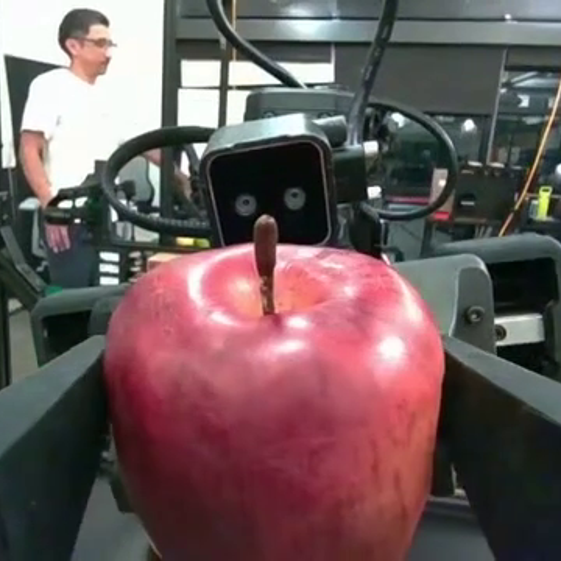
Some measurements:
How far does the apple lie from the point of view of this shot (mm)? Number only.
76
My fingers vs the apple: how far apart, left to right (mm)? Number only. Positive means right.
-5
